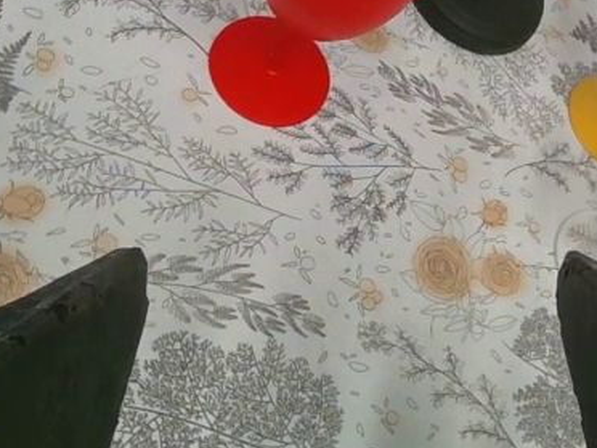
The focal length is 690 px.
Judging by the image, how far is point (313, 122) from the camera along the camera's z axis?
1.361 ft

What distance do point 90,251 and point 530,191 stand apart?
0.276m

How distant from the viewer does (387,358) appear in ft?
1.258

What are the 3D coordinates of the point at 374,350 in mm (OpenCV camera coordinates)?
(43, 69, 383)

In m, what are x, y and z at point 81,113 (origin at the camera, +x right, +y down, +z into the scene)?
(-0.115, -0.059, 0.374)

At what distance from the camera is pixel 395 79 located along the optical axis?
44.2cm

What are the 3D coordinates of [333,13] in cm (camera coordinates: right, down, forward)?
(1.5, -9.2, 29.6)

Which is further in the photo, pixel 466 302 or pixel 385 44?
pixel 385 44

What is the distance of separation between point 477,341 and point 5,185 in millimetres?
269

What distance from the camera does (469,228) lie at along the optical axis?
1.395 ft

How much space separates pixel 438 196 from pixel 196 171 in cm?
15.0

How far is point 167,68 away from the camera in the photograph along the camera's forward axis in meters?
0.397

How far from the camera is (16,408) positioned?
99mm

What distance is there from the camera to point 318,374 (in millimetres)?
370

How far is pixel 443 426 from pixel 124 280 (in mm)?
287

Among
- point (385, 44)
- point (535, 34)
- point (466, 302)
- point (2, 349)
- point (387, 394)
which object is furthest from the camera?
point (535, 34)

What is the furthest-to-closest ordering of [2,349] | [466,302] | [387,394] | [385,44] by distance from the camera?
[385,44]
[466,302]
[387,394]
[2,349]

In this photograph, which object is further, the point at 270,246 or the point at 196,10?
the point at 196,10

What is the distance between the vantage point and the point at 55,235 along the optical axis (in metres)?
0.352

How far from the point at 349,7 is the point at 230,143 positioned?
0.427ft

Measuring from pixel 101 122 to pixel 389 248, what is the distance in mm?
175

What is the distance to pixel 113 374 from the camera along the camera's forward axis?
5.26 inches

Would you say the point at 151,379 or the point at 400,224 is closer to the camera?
the point at 151,379
